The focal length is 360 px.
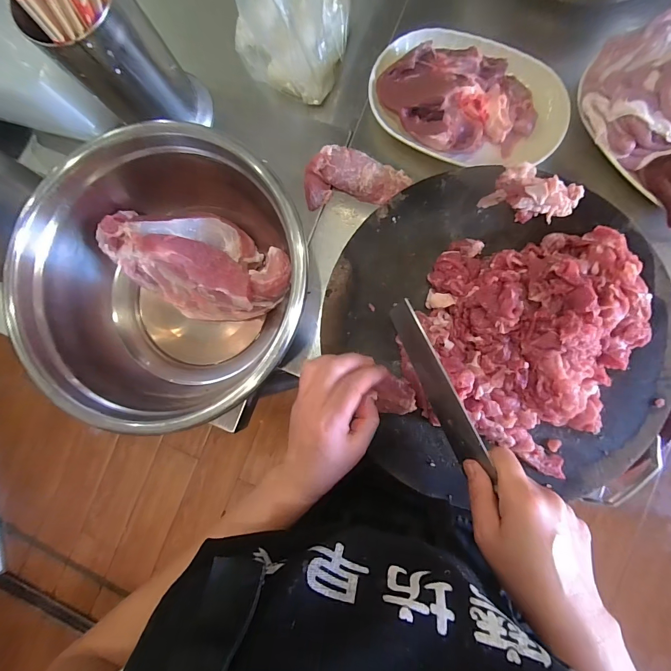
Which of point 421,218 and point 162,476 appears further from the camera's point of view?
point 162,476

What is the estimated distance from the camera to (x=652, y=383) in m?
0.346

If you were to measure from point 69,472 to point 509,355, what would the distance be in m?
1.363

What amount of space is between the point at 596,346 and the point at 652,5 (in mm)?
448

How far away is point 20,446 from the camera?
1.164 meters

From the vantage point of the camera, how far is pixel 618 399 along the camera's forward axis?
352mm

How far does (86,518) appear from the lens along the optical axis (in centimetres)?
116.2

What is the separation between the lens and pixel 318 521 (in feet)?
1.040

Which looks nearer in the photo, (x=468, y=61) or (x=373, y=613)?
(x=373, y=613)

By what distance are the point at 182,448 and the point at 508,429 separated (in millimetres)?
1100

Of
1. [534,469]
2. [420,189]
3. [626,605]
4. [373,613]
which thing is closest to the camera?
[373,613]

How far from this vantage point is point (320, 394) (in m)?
0.305

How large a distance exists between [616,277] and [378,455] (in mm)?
272

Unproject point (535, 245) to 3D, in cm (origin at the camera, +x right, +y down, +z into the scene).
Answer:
(19.7, -8.8, 35.4)

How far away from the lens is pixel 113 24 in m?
0.327

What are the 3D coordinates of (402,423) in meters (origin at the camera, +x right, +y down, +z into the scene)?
(0.069, 0.090, 0.368)

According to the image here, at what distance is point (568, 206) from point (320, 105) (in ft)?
1.120

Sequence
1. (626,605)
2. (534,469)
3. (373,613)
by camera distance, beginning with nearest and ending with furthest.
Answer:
(373,613) → (534,469) → (626,605)

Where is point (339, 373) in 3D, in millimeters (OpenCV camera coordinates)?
(3, 32, 308)

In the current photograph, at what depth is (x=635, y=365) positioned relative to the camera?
353 millimetres

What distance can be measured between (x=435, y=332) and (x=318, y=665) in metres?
0.265

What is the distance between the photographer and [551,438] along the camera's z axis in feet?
1.170
